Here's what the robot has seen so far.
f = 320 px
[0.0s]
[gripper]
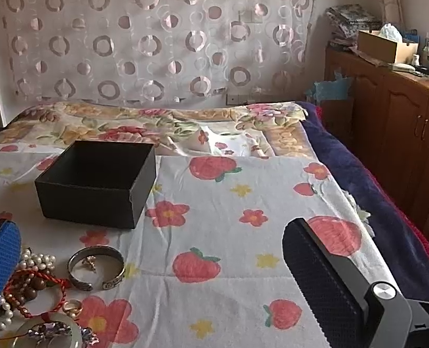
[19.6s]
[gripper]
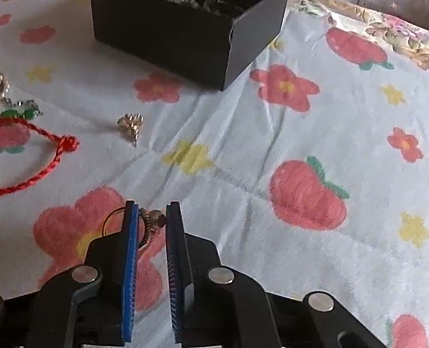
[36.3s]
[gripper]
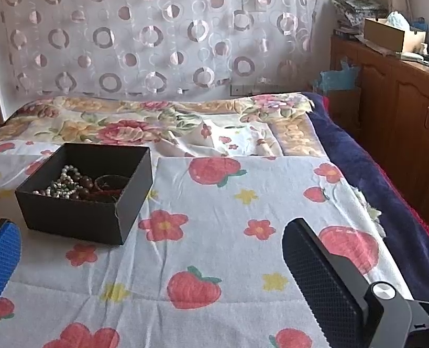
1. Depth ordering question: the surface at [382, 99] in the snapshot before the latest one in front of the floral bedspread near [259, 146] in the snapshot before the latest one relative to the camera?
no
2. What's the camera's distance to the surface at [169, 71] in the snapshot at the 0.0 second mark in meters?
It's about 2.13 m away.
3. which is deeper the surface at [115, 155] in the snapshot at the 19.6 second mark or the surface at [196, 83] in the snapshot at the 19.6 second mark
The surface at [196, 83] in the snapshot at the 19.6 second mark, it's more distant.
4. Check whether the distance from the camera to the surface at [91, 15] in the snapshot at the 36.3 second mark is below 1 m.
no
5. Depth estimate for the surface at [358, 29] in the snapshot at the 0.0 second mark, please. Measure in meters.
It's about 1.86 m away.
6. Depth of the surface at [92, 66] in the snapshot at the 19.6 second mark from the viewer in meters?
Roughly 0.22 m.
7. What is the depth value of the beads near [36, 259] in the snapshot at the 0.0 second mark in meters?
Looks like 0.28 m.
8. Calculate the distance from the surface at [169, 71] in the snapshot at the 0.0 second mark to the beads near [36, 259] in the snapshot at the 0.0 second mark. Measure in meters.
They're about 2.02 m apart.
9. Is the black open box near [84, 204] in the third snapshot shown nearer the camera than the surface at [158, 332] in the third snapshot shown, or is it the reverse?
It looks like the surface at [158, 332] in the third snapshot shown is nearer.
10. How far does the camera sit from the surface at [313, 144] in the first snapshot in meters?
The camera is 1.24 m from the surface at [313, 144] in the first snapshot.
